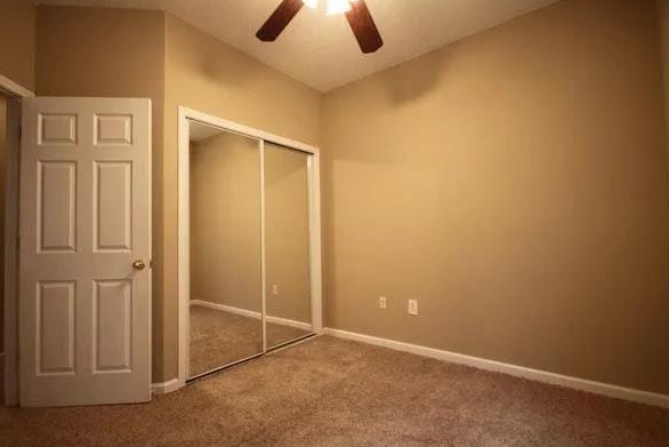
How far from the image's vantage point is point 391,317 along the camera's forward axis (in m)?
3.06

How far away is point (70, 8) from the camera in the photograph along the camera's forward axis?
2.19 meters

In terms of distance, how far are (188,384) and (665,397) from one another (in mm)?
3064

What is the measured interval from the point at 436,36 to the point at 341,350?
2883mm

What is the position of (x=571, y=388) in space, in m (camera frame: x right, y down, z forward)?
(1.62, 1.13, 2.20)

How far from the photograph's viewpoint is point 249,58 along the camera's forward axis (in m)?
2.90

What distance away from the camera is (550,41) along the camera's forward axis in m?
2.33

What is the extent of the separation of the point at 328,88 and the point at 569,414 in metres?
3.42

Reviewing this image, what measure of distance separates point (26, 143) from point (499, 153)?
330 centimetres

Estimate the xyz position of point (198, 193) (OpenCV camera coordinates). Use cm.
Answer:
(-142, -31, 326)

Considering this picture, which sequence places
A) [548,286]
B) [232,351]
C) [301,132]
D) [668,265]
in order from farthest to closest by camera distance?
1. [301,132]
2. [232,351]
3. [548,286]
4. [668,265]

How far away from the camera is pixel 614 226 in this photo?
2.10 meters

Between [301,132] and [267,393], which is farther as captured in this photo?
[301,132]

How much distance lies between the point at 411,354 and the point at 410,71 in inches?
102

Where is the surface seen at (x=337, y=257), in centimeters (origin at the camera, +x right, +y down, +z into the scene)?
(3, 37, 345)

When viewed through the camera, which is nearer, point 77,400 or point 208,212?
point 77,400

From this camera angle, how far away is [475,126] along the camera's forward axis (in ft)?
8.61

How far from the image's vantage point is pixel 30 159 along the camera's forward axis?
1993 mm

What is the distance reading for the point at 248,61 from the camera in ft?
9.47

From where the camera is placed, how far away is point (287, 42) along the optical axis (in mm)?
2737

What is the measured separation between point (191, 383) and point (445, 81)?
10.4ft

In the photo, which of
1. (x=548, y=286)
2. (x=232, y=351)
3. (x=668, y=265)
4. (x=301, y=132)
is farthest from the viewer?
(x=301, y=132)

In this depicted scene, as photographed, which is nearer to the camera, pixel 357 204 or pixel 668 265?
pixel 668 265
